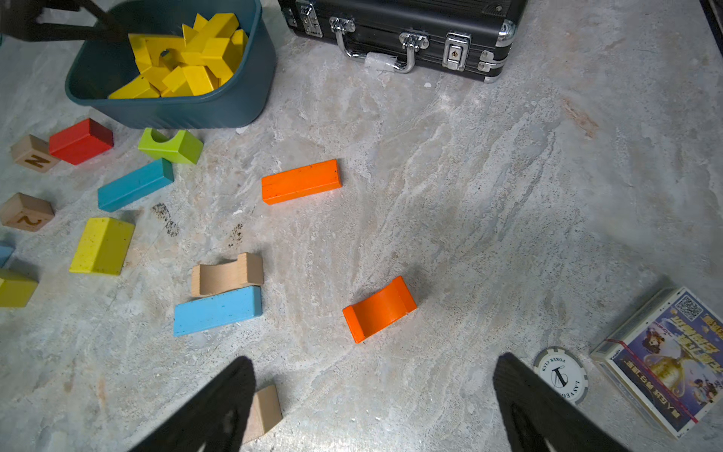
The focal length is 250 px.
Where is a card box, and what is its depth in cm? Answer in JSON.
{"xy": [665, 360], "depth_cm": 19.8}
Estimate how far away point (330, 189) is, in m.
0.294
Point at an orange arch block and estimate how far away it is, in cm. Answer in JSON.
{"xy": [379, 309], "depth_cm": 24.0}
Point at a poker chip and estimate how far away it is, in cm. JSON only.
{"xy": [561, 374], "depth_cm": 21.4}
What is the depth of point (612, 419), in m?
0.204
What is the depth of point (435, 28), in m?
0.277
